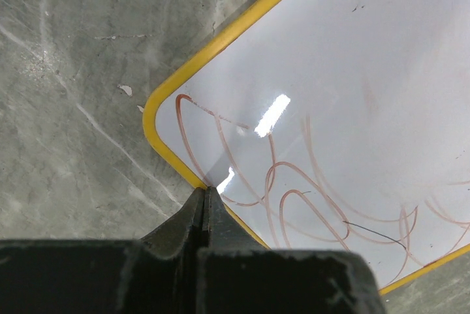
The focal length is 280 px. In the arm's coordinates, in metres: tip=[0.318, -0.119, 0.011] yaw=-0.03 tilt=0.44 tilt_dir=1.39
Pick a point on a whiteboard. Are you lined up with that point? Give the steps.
Whiteboard: at (331, 120)
Where the gripper would land: (206, 186)
Error right in the image ≈ 0.062 m
Error up in the image ≈ 0.037 m
Image right, in the arm's axes = (cos(yaw), sin(yaw)) = (cos(-0.03), sin(-0.03)) = (1.000, -0.030)
Image up, in the arm's axes = (-sin(yaw), cos(yaw)) = (0.030, 1.000)
Move = error right × image right + error up × image up = 0.062 × (1.000, -0.030) + 0.037 × (0.030, 1.000) = (0.063, 0.035) m
Target = tip + move = (0.318, -0.119) + (0.063, 0.035) = (0.381, -0.084) m
Distance to move = √(0.063² + 0.035²) = 0.072 m
Lined up (within 0.02 m)? 0.072 ≥ 0.02, so no
